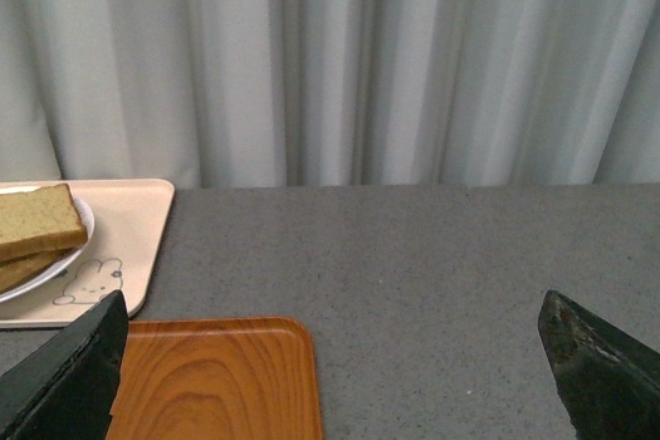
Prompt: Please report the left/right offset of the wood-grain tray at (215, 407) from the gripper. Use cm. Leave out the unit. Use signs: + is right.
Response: -6.2

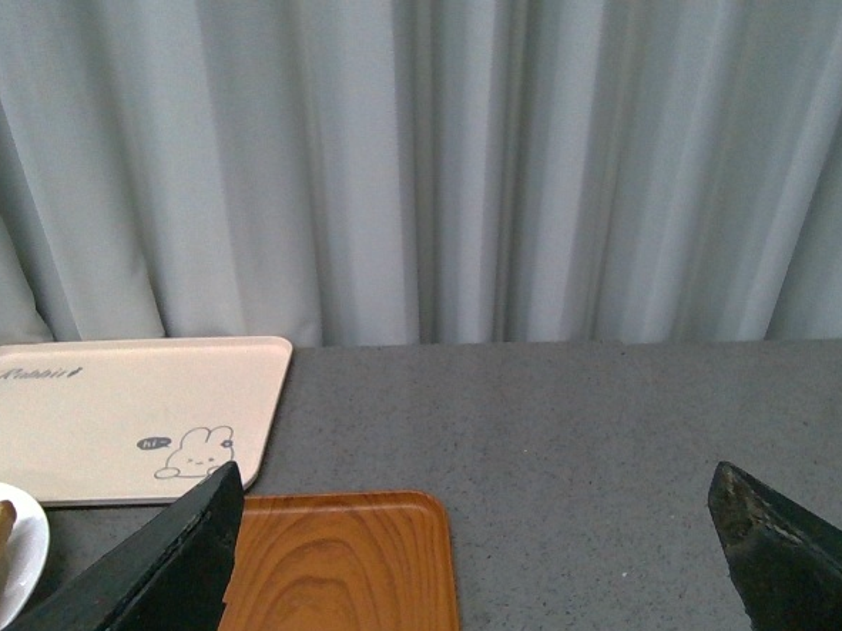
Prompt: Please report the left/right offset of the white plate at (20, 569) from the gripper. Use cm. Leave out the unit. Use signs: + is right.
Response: -29.4

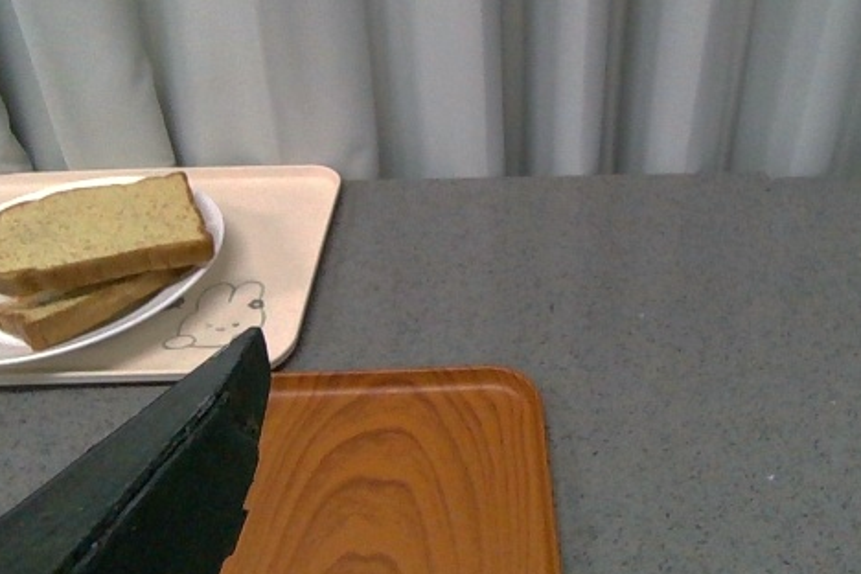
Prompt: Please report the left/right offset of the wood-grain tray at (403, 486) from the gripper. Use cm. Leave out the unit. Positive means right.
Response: -6.0

